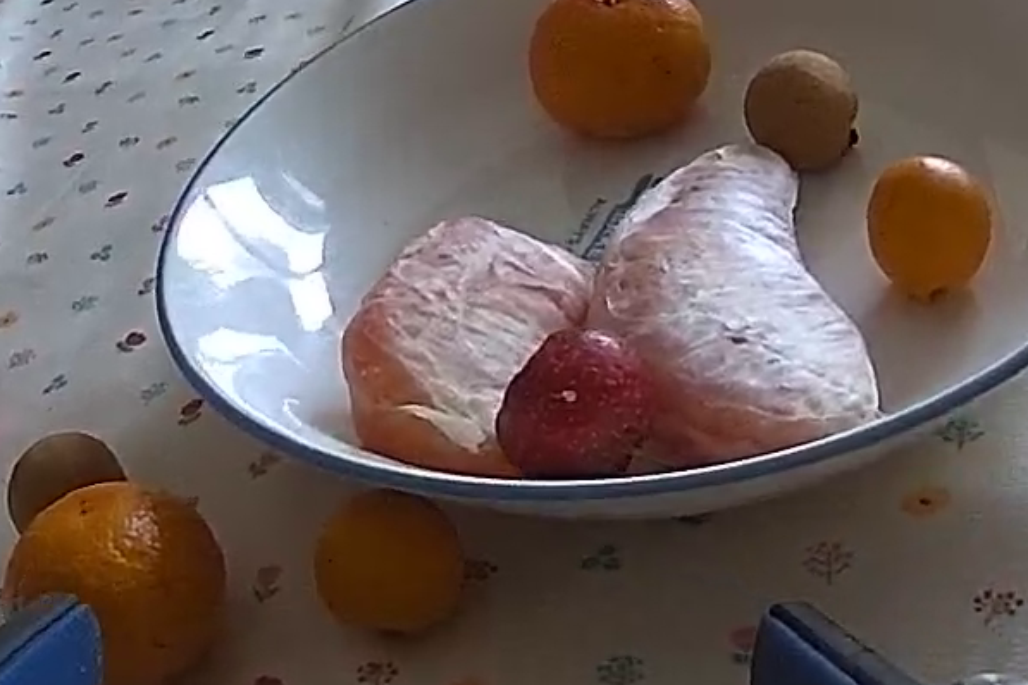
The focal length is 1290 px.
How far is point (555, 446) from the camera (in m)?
0.192
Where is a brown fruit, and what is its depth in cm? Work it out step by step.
Pixel: (799, 100)
Endpoints: (757, 74), (855, 141)
Size in pixels = √((855 − 757)² + (141 − 74)²) = 119 px
Physical size ≈ 2.5 cm
Depth = focal length × physical size ÷ size in pixels = 1290 × 2.5 ÷ 119 = 27.1 cm
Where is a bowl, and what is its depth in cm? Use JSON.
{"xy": [982, 54], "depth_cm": 25.6}
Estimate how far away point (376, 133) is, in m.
0.307
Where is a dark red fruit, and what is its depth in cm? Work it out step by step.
Pixel: (579, 403)
Endpoints: (503, 402), (651, 402)
Size in pixels = 651 − 503 = 148 px
Physical size ≈ 2.3 cm
Depth = focal length × physical size ÷ size in pixels = 1290 × 2.3 ÷ 148 = 20.0 cm
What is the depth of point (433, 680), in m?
0.200
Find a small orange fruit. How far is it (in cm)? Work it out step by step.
Pixel: (619, 45)
Endpoints: (529, 55), (710, 55)
Size in pixels = 710 − 529 = 181 px
Physical size ≈ 4.2 cm
Depth = focal length × physical size ÷ size in pixels = 1290 × 4.2 ÷ 181 = 29.9 cm
